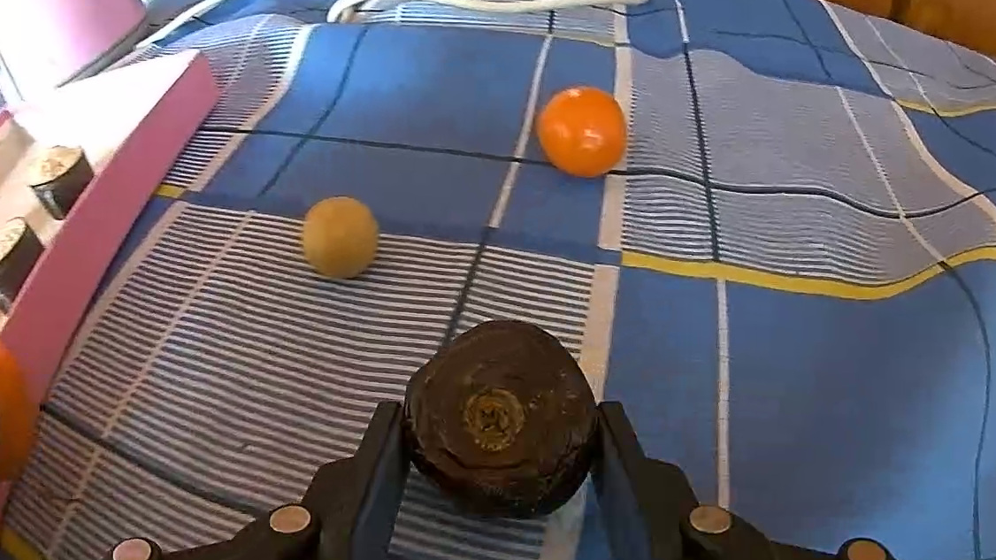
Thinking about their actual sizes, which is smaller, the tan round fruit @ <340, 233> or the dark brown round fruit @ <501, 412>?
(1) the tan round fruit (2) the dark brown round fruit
(1) the tan round fruit
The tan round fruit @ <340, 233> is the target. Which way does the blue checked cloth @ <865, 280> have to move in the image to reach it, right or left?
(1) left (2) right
(1) left
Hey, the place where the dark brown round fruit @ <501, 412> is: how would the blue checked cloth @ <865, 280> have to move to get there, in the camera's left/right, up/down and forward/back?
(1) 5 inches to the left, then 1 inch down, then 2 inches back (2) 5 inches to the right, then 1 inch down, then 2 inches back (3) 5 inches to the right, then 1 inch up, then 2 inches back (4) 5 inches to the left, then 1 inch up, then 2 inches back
(1) 5 inches to the left, then 1 inch down, then 2 inches back
